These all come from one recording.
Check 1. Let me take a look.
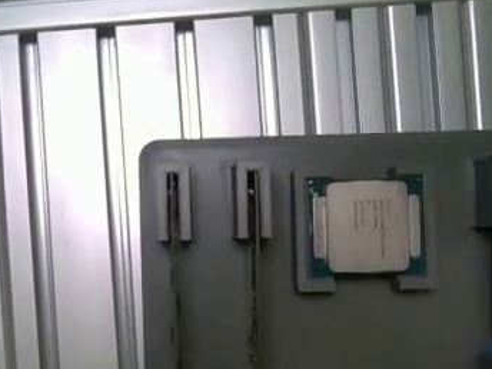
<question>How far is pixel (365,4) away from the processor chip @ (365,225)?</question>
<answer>4.5 inches</answer>
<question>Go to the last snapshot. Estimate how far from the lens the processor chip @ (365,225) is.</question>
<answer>10.6 inches</answer>
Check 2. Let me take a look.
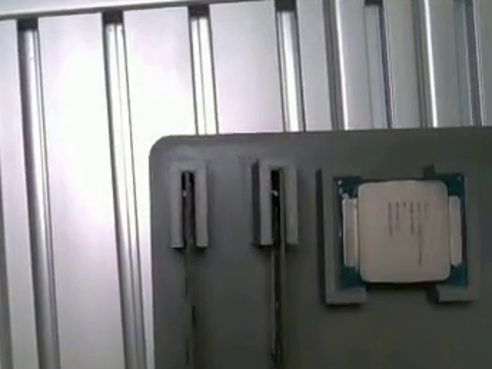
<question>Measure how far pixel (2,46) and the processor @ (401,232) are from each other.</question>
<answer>7.7 inches</answer>
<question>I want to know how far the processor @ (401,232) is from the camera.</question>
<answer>9.6 inches</answer>
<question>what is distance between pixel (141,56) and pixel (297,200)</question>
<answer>3.8 inches</answer>
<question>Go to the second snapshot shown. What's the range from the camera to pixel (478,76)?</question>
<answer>10.9 inches</answer>
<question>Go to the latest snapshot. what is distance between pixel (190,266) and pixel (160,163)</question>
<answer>2.1 inches</answer>
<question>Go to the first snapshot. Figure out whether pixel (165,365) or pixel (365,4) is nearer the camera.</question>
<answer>pixel (165,365)</answer>
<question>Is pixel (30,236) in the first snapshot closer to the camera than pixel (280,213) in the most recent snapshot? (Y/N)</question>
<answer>N</answer>
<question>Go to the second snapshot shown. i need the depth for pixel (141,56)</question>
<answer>10.3 inches</answer>
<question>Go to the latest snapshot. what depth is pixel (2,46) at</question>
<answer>10.0 inches</answer>
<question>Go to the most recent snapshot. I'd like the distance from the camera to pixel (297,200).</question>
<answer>9.9 inches</answer>
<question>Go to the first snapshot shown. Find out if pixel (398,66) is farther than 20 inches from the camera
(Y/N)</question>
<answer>N</answer>
